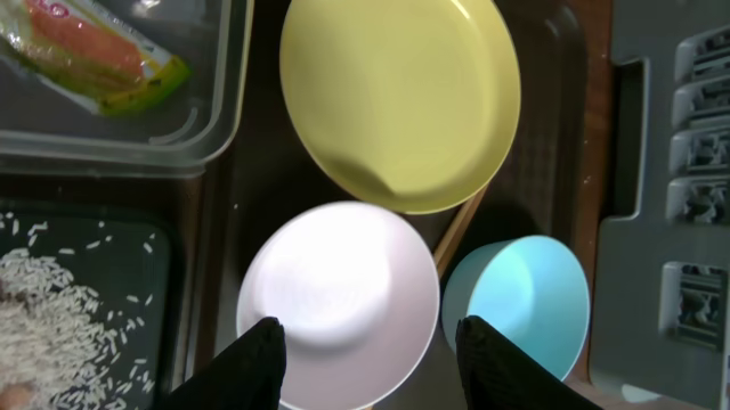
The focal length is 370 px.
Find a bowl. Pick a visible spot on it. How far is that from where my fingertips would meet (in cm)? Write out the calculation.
Where the fingertips would meet: at (363, 336), depth ~ 9.5 cm
Bowl: at (518, 285), depth ~ 31.4 cm
Ahead = object depth - fingertip depth = 31.4 - 9.5 = 21.9 cm
Right of the fingertips ~ 12.9 cm
Down from the fingertips ~ 3.4 cm
Distance = sqrt(ahead**2 + right**2 + down**2) = sqrt(21.9**2 + 12.9**2 + 3.4**2) = 25.6 cm
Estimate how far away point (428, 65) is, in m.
0.275
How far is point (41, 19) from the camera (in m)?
0.171
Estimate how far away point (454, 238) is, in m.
0.288
